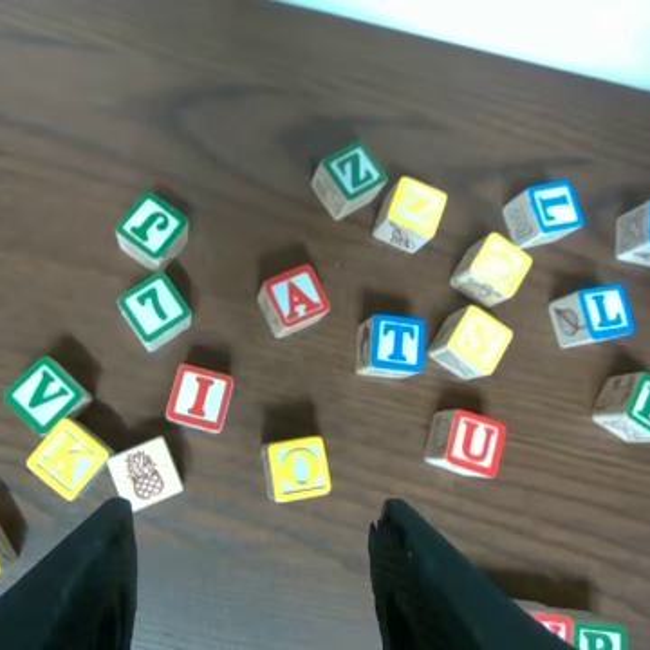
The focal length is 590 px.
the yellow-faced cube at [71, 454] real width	31 mm.
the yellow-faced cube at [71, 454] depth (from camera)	293 mm.
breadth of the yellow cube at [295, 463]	32 mm.
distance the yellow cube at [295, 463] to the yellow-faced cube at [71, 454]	114 mm.
